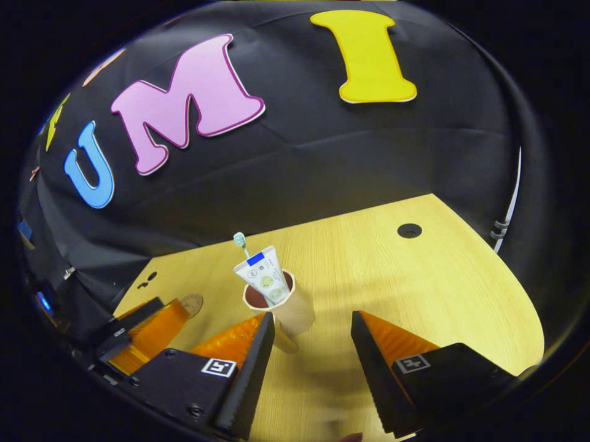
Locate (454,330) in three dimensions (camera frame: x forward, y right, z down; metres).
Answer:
(0.159, 0.211, 0.167)

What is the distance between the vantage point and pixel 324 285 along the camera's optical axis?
334 millimetres

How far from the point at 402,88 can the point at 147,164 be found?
0.616 meters

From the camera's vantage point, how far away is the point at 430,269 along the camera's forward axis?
0.881ft

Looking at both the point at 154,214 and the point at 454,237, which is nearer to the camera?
the point at 454,237

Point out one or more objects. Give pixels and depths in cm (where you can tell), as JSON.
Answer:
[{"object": "toothbrush", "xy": [241, 240]}, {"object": "toothpaste", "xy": [263, 278], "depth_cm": 19.9}, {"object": "coaster", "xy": [192, 302], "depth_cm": 41.2}, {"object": "cup", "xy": [288, 312], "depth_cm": 22.3}]

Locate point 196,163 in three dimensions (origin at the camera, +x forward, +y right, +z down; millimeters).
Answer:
(402, -228, -151)

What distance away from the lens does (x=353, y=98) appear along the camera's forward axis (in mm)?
307

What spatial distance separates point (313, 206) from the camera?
0.500m

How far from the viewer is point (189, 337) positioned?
0.999 feet

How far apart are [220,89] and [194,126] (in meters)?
0.107

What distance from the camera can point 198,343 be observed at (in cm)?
28.8

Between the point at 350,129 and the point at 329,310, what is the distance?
38.7cm

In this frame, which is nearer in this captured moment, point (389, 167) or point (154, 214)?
point (389, 167)

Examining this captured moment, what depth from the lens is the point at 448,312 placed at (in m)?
0.188

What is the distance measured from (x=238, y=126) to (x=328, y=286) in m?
0.394

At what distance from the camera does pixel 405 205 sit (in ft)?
1.485
